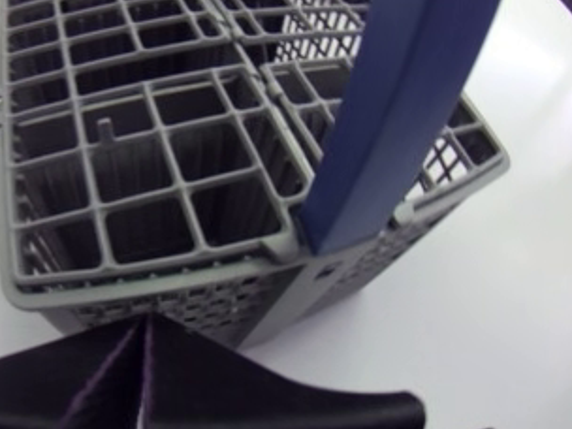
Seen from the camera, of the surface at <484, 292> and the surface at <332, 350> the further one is the surface at <484, 292>.
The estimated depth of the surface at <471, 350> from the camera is 228 millimetres.
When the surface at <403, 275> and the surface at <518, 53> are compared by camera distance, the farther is the surface at <518, 53>.
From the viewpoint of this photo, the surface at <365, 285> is 218 millimetres away.
